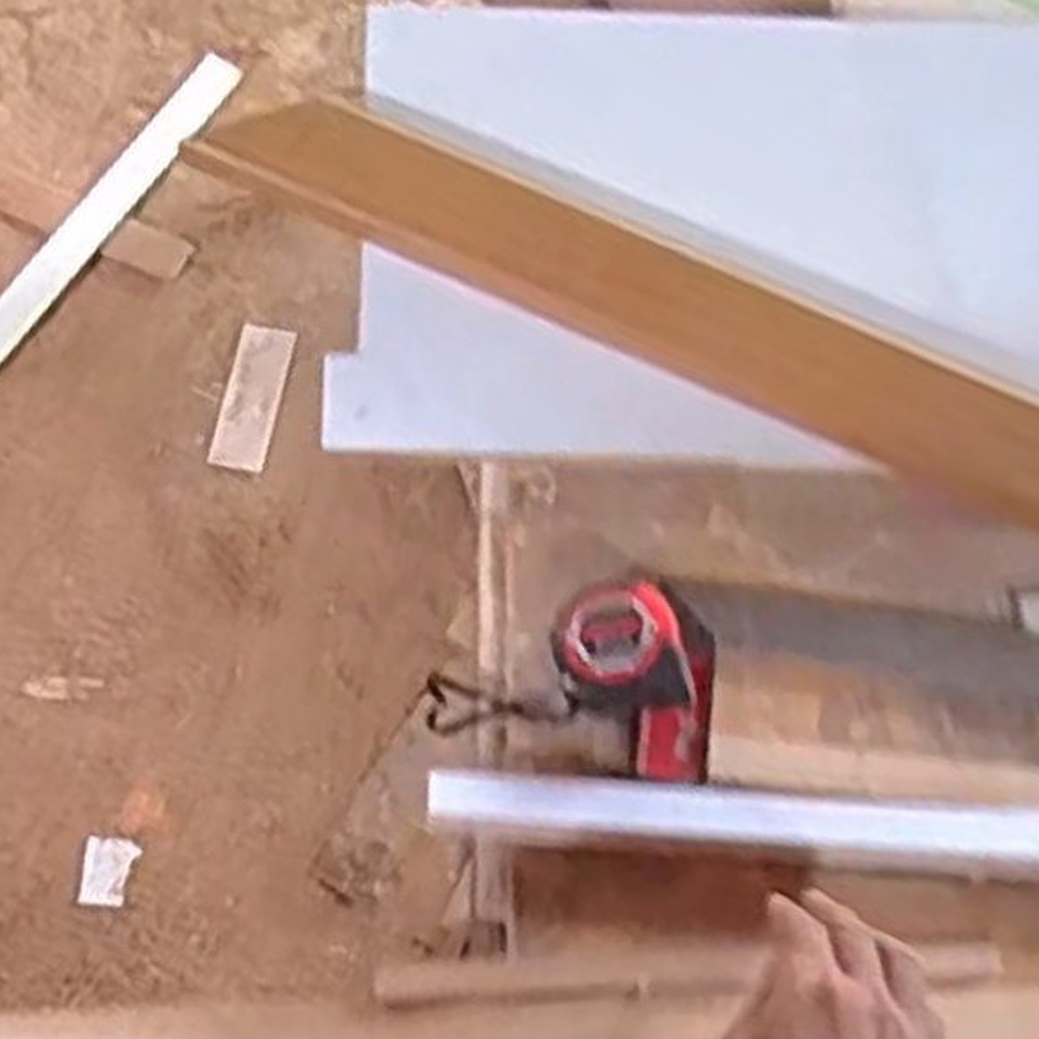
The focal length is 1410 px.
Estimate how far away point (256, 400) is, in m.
1.69
